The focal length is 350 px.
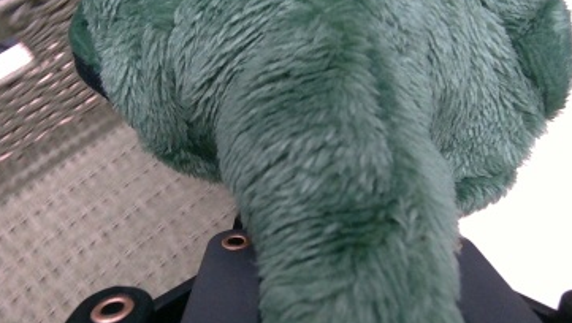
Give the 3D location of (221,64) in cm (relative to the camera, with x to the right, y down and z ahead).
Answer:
(-1.4, -2.1, 7.3)

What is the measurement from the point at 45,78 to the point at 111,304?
277mm

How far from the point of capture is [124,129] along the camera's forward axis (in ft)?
1.022

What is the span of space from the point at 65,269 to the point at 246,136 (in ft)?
0.869

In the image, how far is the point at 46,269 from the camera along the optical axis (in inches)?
10.33

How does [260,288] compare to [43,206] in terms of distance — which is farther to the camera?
[43,206]

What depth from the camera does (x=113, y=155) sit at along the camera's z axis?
0.301 m

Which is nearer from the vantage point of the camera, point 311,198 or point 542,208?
point 311,198

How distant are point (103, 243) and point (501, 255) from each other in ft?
1.019

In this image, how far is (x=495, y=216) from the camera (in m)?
0.275

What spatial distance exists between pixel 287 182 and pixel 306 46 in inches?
1.07

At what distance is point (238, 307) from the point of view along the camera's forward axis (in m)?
0.063

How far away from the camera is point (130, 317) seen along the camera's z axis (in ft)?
0.207

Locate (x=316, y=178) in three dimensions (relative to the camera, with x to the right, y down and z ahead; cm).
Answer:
(0.6, 0.3, 6.4)

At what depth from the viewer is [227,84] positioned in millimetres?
74

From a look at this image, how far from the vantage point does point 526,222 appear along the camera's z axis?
27.2 centimetres

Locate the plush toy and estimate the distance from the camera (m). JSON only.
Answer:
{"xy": [335, 135], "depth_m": 0.064}

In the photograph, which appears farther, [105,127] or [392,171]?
[105,127]
